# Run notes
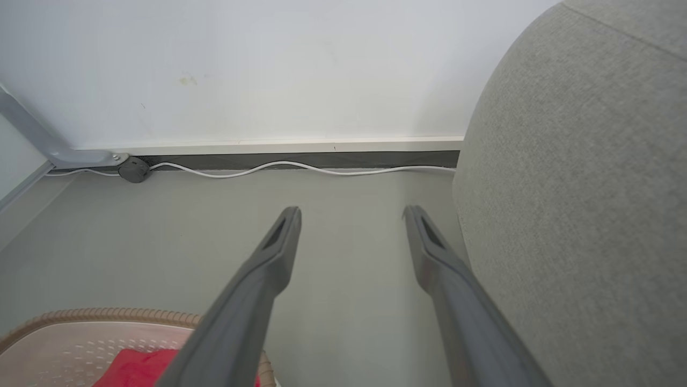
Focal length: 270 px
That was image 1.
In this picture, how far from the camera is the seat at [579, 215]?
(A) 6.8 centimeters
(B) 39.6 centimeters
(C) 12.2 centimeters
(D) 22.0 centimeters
(C) 12.2 centimeters
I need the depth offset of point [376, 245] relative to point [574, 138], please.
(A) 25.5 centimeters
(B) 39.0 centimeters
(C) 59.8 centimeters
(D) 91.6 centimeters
(A) 25.5 centimeters
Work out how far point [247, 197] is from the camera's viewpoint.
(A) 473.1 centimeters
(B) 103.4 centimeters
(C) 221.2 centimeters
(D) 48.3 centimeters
(D) 48.3 centimeters
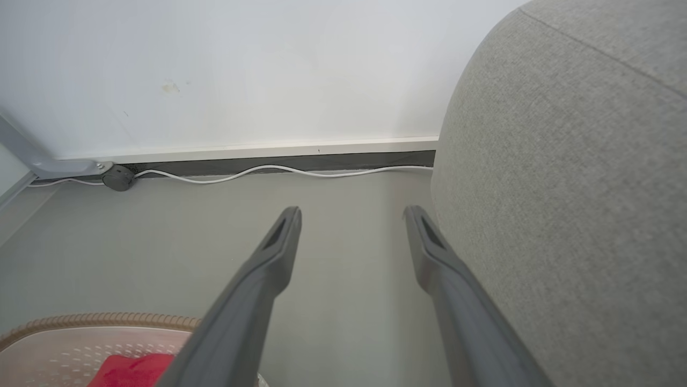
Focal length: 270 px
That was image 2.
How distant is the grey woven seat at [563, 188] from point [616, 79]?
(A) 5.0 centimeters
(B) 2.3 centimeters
(A) 5.0 centimeters
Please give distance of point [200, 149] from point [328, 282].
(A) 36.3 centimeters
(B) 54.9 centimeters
(A) 36.3 centimeters
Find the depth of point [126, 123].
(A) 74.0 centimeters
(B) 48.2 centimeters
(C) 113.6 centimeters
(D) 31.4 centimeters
(B) 48.2 centimeters
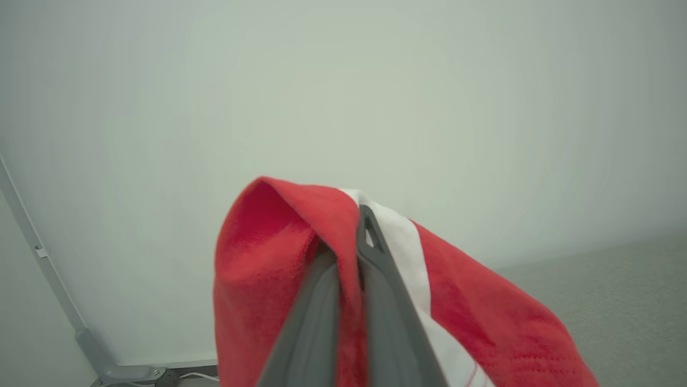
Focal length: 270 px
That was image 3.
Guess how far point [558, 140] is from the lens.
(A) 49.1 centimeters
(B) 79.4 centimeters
(A) 49.1 centimeters
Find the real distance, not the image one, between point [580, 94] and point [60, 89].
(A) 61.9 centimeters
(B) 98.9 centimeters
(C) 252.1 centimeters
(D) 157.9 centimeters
(B) 98.9 centimeters
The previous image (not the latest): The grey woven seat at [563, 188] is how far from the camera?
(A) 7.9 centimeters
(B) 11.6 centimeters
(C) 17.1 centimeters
(B) 11.6 centimeters
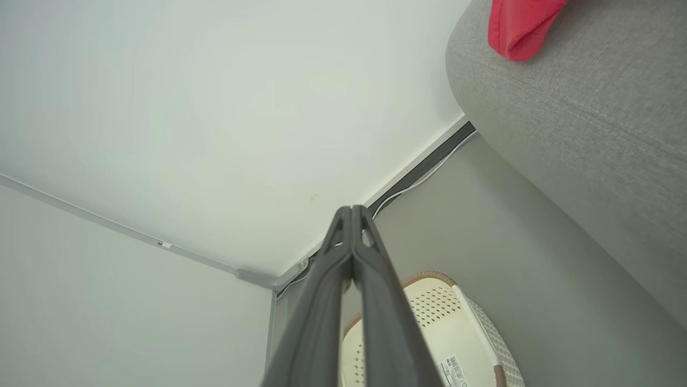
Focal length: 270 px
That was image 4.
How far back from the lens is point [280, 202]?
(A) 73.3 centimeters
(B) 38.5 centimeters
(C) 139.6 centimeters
(A) 73.3 centimeters
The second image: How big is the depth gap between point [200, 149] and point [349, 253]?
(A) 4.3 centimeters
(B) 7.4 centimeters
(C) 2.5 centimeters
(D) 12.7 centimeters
(D) 12.7 centimeters
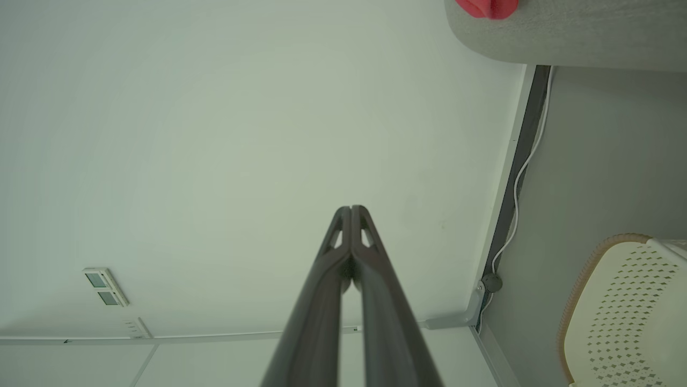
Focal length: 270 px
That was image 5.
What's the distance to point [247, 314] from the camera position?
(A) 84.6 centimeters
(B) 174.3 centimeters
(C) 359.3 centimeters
(A) 84.6 centimeters
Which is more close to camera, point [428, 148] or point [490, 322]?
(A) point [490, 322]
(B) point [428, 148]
(B) point [428, 148]
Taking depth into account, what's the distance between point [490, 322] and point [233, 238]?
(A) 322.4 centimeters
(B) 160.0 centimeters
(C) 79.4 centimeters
(C) 79.4 centimeters
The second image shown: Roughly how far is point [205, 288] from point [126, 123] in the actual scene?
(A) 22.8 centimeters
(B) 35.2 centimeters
(B) 35.2 centimeters
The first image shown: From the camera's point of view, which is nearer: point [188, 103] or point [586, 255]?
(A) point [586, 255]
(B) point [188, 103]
(A) point [586, 255]
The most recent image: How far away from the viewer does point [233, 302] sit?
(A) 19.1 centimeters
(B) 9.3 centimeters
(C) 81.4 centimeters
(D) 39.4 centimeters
(C) 81.4 centimeters
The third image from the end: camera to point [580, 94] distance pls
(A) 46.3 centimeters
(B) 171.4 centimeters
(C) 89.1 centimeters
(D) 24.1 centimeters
(A) 46.3 centimeters
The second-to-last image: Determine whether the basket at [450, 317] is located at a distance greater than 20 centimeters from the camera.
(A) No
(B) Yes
(B) Yes
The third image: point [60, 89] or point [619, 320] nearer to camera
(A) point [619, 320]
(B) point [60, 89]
(A) point [619, 320]
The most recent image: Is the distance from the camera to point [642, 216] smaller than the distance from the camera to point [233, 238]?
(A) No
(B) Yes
(B) Yes
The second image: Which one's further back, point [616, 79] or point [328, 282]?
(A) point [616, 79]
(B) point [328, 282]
(B) point [328, 282]
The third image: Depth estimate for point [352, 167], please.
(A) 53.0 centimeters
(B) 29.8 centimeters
(A) 53.0 centimeters
